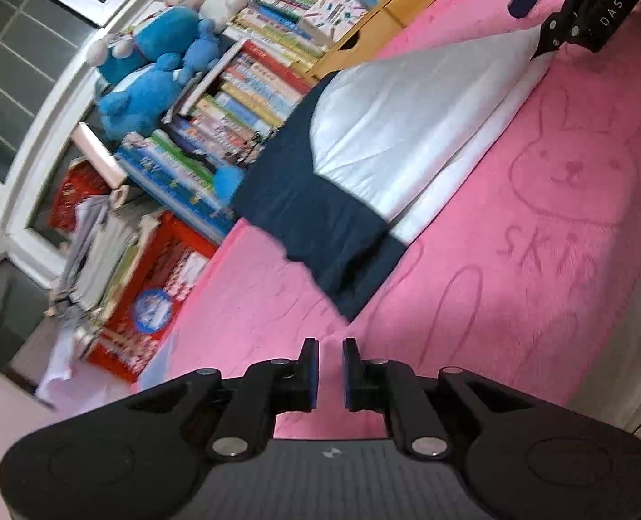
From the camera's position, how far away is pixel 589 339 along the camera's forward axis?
87 millimetres

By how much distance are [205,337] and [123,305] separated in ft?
0.886

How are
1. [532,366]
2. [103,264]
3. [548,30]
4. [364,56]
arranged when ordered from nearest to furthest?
[532,366] < [548,30] < [103,264] < [364,56]

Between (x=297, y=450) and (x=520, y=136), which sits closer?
(x=297, y=450)

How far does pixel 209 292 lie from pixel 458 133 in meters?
0.451

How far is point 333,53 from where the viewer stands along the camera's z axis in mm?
584

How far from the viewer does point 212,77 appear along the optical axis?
0.562 metres

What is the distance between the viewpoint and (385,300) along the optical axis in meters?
0.186

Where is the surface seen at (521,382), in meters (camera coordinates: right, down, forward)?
(0.072, 0.044, 0.101)

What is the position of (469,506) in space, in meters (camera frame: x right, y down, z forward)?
(0.024, 0.041, 0.041)

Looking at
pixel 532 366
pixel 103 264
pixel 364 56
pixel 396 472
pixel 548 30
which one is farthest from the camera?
pixel 364 56

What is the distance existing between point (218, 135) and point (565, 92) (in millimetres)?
585

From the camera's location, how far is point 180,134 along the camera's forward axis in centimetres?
57.2

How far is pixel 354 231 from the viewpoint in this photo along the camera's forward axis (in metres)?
0.201

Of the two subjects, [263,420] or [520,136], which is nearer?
[263,420]

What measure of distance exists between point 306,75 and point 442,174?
519 mm

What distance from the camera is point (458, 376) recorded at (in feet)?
0.280

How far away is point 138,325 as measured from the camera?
1.953 ft

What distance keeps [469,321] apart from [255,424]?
10.5cm

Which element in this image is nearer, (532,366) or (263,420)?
(263,420)

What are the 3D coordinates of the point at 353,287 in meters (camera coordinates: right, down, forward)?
(0.020, 0.016, 0.203)

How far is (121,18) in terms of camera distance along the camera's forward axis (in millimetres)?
555

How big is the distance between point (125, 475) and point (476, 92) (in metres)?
0.238
